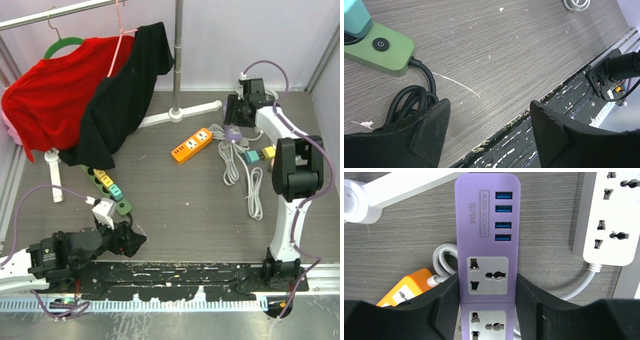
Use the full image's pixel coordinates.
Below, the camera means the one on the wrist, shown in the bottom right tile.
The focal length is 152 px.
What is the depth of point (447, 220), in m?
0.212
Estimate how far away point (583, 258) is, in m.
0.166
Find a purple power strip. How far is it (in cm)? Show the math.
Location: (487, 242)
Edge pixels: (457, 256), (517, 256)
Size in the image = 517 - 457 = 60 px
Actual size ≈ 4.7 cm
Distance = focal length × actual size / size in the image = 152 × 4.7 / 60 = 11.9 cm
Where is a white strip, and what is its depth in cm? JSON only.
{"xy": [609, 217], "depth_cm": 15.4}
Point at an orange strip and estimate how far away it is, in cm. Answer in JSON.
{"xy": [406, 289], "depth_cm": 18.5}
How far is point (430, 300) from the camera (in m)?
0.081
